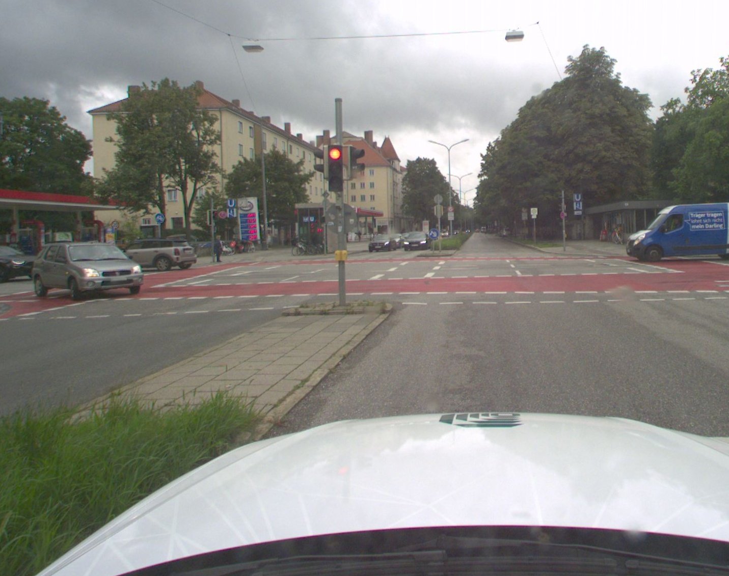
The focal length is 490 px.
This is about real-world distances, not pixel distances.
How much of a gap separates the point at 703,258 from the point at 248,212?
129 ft

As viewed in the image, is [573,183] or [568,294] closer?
[568,294]

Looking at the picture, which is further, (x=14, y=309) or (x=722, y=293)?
(x=14, y=309)

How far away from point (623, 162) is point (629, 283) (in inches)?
1390

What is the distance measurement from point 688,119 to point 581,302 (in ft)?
74.4

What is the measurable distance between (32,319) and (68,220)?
2574 inches

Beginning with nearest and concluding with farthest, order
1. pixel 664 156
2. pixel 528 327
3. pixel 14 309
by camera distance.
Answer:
pixel 528 327, pixel 14 309, pixel 664 156

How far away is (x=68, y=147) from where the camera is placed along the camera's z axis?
68231 mm

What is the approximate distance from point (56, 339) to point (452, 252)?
2448cm

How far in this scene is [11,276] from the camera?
2345cm

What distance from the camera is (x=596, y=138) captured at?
136 feet

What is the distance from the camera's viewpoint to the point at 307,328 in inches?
314

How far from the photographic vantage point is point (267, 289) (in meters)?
15.1

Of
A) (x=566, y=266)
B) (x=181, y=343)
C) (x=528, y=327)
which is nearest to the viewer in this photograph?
(x=528, y=327)

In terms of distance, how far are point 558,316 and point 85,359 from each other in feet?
22.6

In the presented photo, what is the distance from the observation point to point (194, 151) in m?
45.1

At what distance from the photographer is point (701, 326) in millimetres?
6622

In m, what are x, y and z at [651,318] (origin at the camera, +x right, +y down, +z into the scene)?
(4.74, 0.55, 7.47)

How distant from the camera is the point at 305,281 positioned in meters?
16.9

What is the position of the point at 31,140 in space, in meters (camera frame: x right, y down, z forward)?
(-36.85, -17.20, 64.84)

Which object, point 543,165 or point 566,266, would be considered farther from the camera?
point 543,165

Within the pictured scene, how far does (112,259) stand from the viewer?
1630 cm

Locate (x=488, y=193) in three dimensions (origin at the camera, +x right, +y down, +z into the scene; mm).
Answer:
(19002, -14001, 72099)
